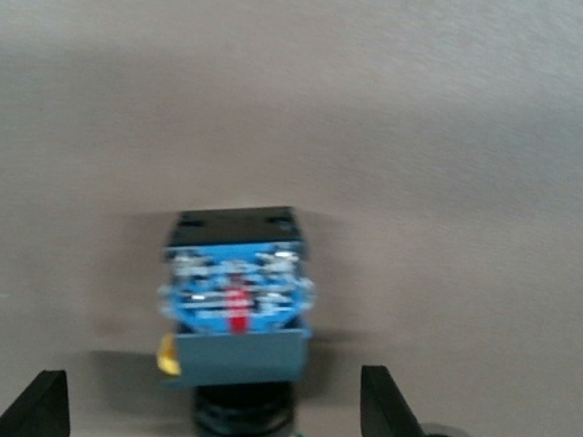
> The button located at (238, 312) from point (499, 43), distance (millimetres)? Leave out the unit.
98
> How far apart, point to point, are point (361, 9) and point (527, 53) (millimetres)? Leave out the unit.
47
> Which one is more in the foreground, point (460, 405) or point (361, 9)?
point (361, 9)
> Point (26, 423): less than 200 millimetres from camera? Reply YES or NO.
YES
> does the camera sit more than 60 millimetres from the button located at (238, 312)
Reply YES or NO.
YES
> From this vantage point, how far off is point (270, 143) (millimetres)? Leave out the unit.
138
